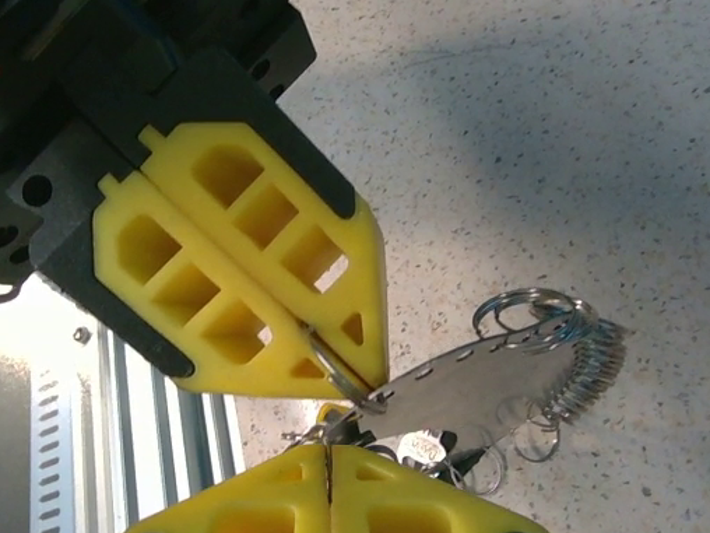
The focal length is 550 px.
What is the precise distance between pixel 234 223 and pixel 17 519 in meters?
0.367

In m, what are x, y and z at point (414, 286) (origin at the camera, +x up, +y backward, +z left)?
(-0.011, -0.304, -0.032)

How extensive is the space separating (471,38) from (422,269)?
154 mm

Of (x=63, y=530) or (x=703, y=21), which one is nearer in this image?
(x=703, y=21)

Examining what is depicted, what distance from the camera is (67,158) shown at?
10.0 centimetres

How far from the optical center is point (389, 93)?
14.03 inches

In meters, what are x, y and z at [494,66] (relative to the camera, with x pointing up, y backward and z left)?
(0.120, -0.334, -0.083)

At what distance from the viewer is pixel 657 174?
10.90 inches

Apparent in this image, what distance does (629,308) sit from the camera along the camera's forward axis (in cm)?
26.0

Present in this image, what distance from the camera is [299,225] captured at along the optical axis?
104mm

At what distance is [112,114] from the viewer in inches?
3.88

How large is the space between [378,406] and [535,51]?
0.283 metres

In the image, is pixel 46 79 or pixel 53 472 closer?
pixel 46 79

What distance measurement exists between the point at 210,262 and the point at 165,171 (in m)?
0.019

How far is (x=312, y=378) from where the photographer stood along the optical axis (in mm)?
108

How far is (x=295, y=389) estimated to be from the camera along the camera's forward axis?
0.355 feet

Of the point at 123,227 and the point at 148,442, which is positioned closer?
the point at 123,227

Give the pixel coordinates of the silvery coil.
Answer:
(580, 364)
